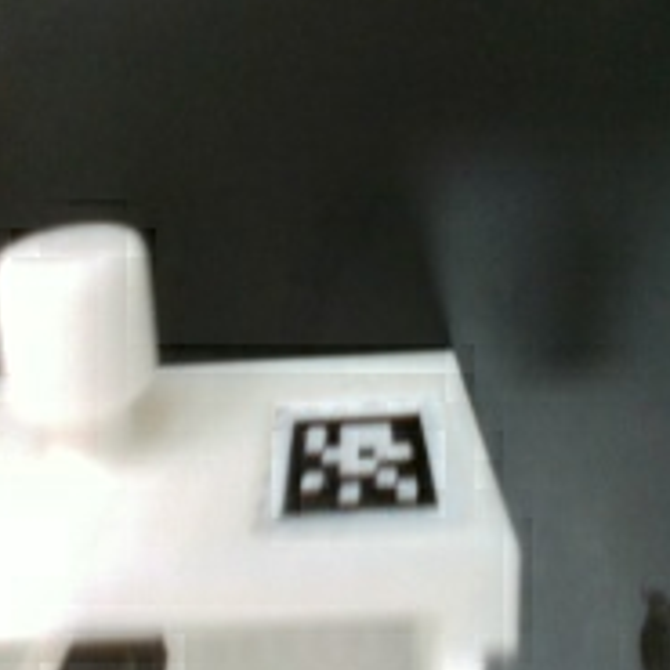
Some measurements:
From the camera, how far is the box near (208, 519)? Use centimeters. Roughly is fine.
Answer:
about 7 cm
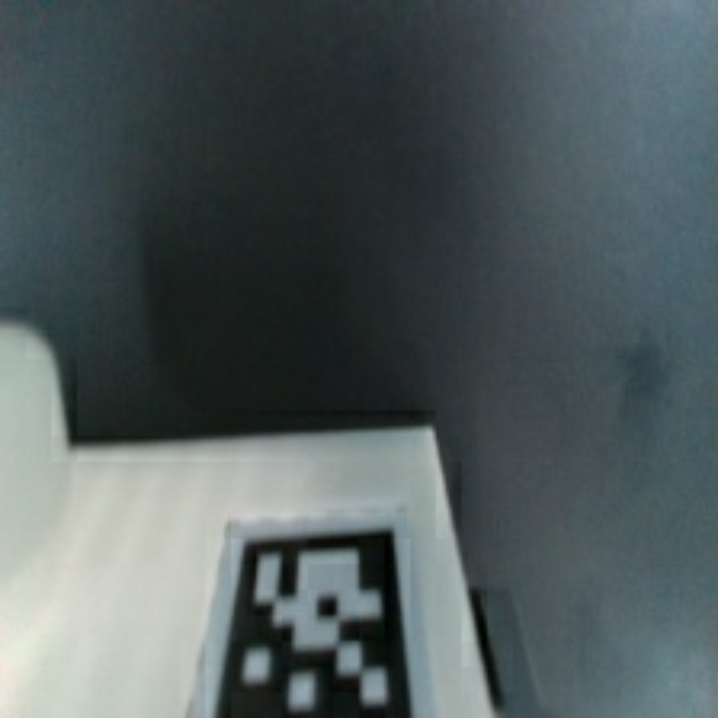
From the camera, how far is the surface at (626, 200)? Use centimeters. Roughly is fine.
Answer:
about 8 cm
